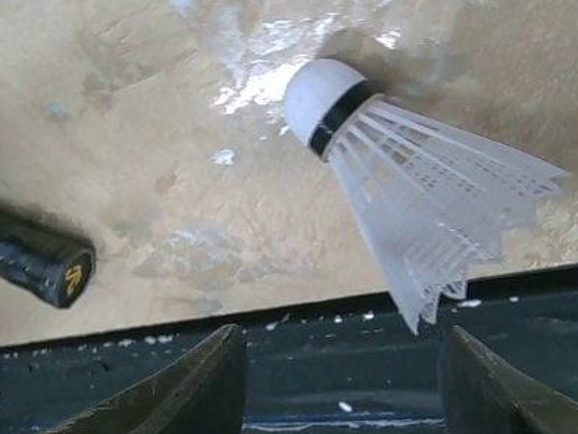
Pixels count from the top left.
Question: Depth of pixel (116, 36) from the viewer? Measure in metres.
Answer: 0.207 metres.

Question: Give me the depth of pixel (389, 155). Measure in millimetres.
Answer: 157 millimetres.

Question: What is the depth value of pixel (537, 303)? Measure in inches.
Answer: 7.8 inches.

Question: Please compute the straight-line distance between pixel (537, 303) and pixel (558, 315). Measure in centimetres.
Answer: 0.9 centimetres.

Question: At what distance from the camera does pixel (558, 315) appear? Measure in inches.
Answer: 7.7 inches.

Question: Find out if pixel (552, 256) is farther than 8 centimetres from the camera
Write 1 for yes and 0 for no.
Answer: 1

